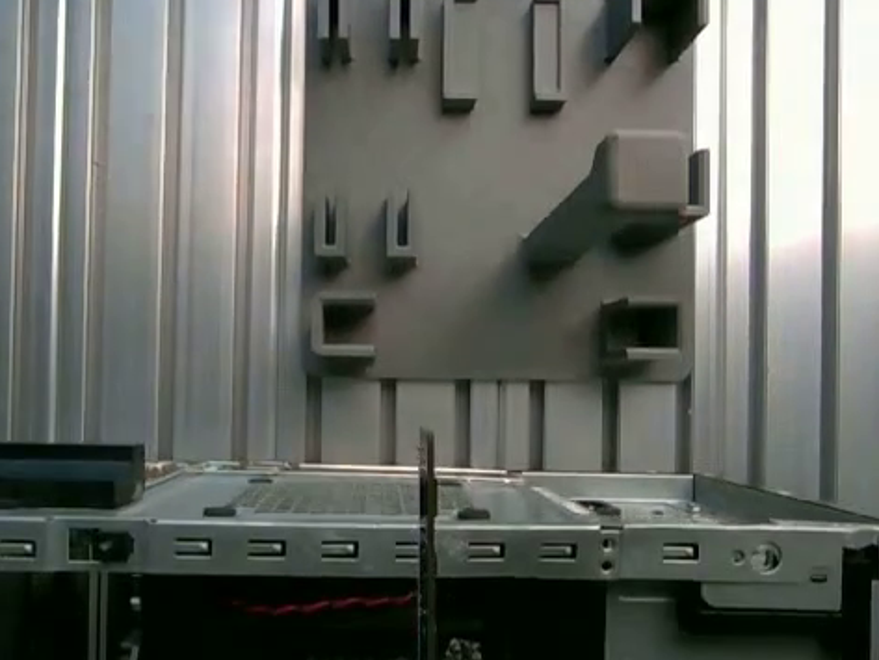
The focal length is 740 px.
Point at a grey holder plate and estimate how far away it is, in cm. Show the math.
Location: (448, 157)
Endpoints: (305, 171), (705, 171)
Span in the image = 705 − 305 = 400 px
True span ≈ 19.9 cm
Depth = focal length × true span / span in the image = 740 × 19.9 / 400 = 36.8 cm
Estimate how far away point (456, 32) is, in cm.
38.0
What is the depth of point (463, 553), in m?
0.222
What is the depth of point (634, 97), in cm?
38.8
